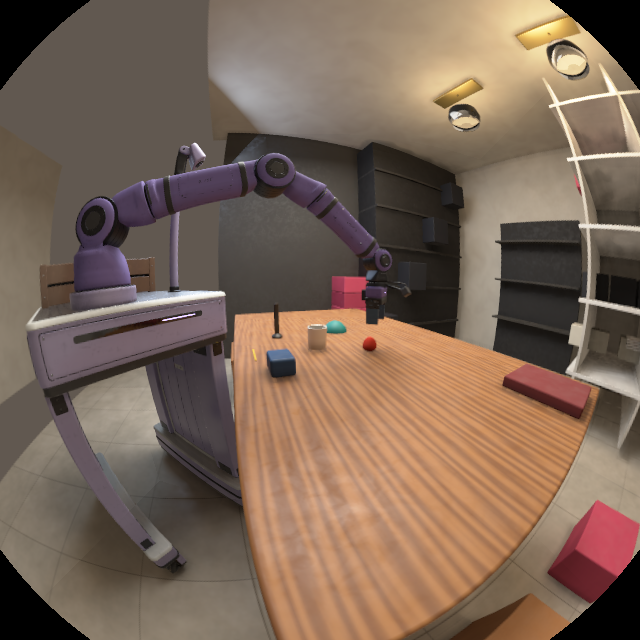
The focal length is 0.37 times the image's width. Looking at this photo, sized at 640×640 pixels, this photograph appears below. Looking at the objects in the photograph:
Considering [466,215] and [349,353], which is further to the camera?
[466,215]

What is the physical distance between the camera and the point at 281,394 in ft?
1.627

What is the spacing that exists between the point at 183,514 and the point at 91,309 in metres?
0.975

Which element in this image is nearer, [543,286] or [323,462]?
[323,462]

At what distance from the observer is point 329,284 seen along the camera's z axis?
3.025 m

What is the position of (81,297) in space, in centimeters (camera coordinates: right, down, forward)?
(-51.0, -4.8, 32.2)

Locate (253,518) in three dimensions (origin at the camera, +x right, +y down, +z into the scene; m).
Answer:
(-0.074, 0.221, 0.192)

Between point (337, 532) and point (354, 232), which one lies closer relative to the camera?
point (337, 532)

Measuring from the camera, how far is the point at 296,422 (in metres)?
0.394

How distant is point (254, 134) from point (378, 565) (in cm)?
350.4

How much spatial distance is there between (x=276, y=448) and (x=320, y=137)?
3411 millimetres

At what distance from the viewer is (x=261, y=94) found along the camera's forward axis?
5.078ft

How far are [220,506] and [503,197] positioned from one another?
440.3cm

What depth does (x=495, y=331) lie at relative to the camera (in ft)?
9.442

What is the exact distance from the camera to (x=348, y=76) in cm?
131.7

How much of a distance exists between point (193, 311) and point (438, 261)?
333.2 centimetres

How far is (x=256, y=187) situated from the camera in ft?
1.784

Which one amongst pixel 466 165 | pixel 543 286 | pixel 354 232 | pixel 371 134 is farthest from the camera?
pixel 466 165

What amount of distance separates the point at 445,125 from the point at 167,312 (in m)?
3.226

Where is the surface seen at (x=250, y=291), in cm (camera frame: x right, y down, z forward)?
(-82.0, -33.6, 270.5)

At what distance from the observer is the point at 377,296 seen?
71.0cm

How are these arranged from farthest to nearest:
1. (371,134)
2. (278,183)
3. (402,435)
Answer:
(371,134)
(278,183)
(402,435)

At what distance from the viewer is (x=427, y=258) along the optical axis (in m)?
2.983
